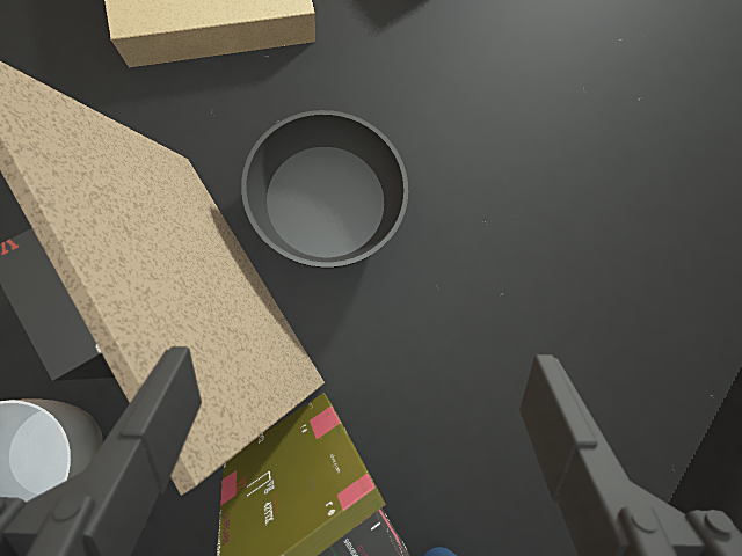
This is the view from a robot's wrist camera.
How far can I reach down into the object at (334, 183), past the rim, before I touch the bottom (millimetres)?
26
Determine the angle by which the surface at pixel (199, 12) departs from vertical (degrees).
90
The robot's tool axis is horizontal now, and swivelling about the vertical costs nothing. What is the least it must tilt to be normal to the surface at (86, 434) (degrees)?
6
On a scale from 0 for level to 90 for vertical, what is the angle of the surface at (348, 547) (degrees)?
0
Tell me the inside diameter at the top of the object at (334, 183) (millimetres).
98
